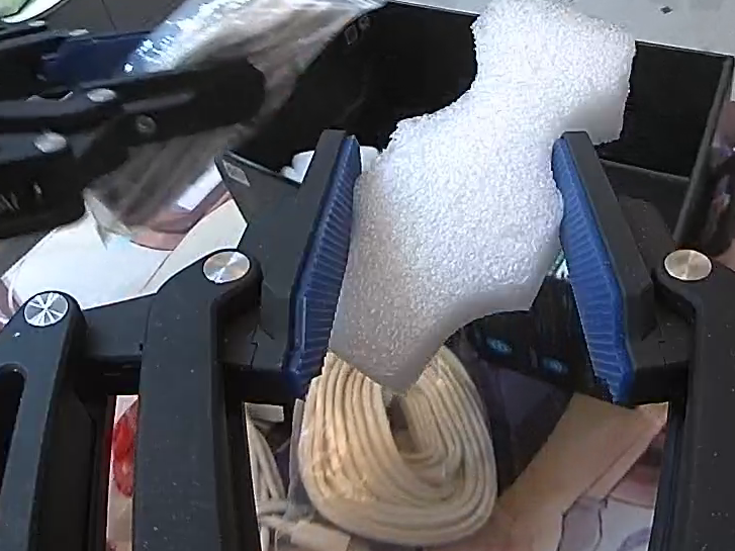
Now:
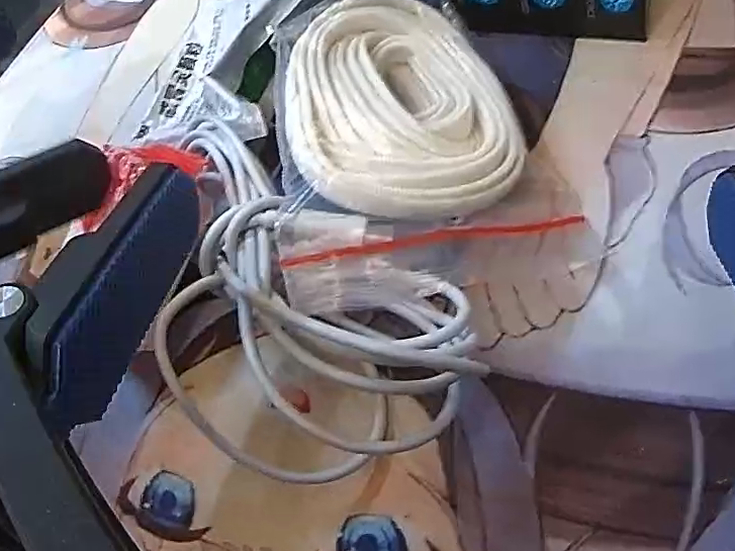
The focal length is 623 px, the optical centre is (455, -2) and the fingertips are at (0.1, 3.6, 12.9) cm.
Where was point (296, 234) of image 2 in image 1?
[291, 542]
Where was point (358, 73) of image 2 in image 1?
[368, 412]
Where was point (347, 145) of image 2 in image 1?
[346, 474]
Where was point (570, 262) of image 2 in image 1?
out of view
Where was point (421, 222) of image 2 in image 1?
[394, 547]
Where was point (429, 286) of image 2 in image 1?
out of view
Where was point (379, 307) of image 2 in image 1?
out of view
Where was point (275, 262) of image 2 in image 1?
out of view
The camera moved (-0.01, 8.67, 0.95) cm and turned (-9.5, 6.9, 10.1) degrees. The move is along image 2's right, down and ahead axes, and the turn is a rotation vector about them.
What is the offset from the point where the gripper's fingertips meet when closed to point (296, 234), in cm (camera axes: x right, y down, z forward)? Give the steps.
In image 1: (291, 542)
Lens distortion: too large to triangulate
Estimated depth ~ 13.3 cm
Right of the camera ~ -3.7 cm
Down from the camera ~ 5.4 cm
Offset = (right, down, depth) - fingertips = (-3.7, 5.4, 13.3) - (0.1, 3.6, 12.9) = (-3.8, 1.8, 0.4) cm
Between the fingers? no
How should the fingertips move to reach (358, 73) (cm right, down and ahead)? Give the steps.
In image 1: (368, 412)
Lens distortion: too large to triangulate
Estimated depth ~ 17.2 cm
Right of the camera = (x - centre x) * depth / focal length = (358 - 455) * 17.2 / 623 = -2.7 cm
Down from the camera = (y - centre y) * depth / focal length = (73 - (-2)) * 17.2 / 623 = 2.1 cm
Offset = (right, down, depth) - fingertips = (-2.7, 2.1, 17.2) - (0.1, 3.6, 12.9) = (-2.8, -1.5, 4.3) cm
Between the fingers? no
